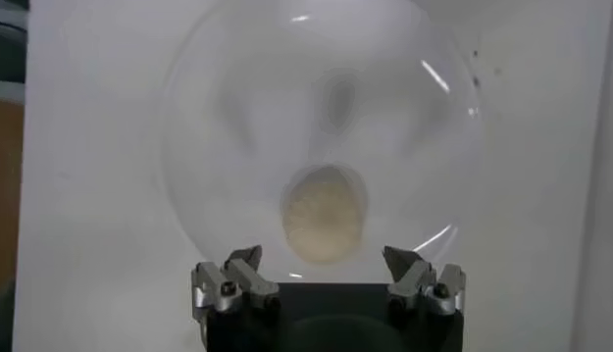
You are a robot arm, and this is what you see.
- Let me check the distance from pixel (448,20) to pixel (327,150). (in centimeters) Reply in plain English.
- My estimate is 18.6 cm.
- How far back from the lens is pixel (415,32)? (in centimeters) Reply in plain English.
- I'd say 30.8 cm.
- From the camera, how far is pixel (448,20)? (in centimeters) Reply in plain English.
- 33.0 cm, roughly.
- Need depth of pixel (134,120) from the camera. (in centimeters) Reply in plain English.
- 31.6 cm from the camera.
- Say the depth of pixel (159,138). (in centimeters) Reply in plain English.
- Close to 31.5 cm.
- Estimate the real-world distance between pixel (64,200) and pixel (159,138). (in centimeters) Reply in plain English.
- It comes to 11.3 cm.
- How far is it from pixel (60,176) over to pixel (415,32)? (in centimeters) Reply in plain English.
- Around 37.4 cm.
